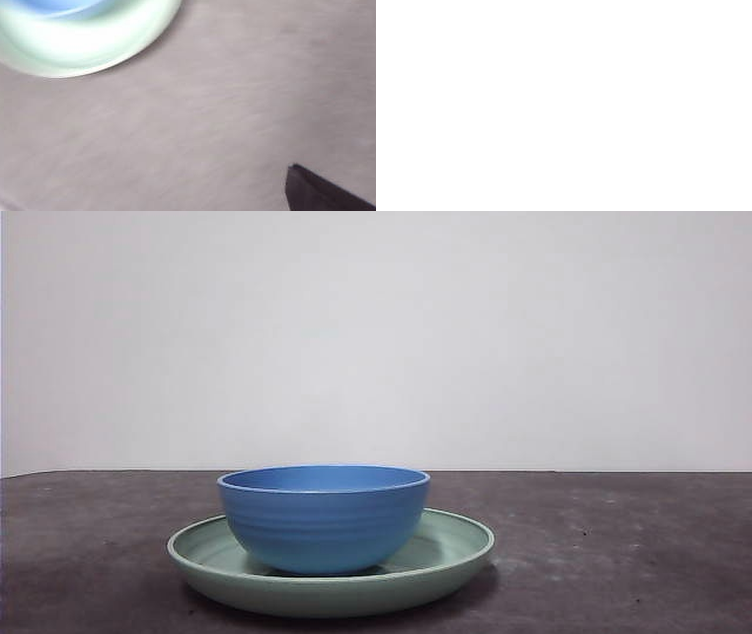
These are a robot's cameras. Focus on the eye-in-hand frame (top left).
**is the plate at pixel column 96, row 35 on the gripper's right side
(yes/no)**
No

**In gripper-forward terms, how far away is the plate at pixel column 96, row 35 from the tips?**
Around 28.9 centimetres to go.

